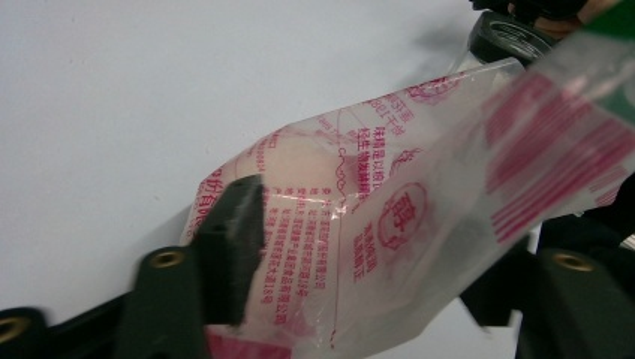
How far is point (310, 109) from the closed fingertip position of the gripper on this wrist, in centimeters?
17.3

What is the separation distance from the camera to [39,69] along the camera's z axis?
0.23m

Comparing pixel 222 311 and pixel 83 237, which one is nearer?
pixel 222 311

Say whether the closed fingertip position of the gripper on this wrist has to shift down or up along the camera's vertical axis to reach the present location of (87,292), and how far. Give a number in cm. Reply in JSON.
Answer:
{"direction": "down", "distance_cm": 4.7}

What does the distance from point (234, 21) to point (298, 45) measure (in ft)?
0.23

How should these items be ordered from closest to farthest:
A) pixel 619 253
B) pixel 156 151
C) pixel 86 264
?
pixel 86 264 < pixel 156 151 < pixel 619 253

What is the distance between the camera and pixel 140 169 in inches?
7.88

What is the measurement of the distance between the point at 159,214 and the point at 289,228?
0.08 meters

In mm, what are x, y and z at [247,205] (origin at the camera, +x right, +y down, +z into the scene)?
(-19, 7, 87)

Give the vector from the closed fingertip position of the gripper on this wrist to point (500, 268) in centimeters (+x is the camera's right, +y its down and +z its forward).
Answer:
(3.4, 1.4, -3.7)

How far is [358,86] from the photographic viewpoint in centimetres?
31.1

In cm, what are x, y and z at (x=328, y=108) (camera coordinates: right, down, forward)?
(0.9, -6.1, 27.9)

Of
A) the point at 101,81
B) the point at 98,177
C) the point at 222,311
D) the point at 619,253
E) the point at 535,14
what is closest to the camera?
the point at 222,311

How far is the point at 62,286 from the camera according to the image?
15.3cm

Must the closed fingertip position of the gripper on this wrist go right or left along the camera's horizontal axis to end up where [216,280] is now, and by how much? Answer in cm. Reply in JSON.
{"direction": "left", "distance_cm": 3.3}

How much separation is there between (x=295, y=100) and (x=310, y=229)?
142 mm

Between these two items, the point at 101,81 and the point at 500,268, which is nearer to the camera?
the point at 500,268

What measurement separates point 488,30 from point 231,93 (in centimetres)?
21.3

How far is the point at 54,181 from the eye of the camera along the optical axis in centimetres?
18.3

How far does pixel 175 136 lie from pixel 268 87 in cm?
9.3

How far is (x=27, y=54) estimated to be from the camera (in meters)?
0.24

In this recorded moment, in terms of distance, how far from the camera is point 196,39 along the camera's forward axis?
0.30 meters

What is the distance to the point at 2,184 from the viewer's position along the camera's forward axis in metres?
0.17

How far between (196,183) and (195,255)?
0.465 ft

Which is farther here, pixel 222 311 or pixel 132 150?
pixel 132 150

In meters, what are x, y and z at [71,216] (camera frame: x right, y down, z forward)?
(-0.133, 0.020, 0.173)

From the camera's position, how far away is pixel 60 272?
0.513ft
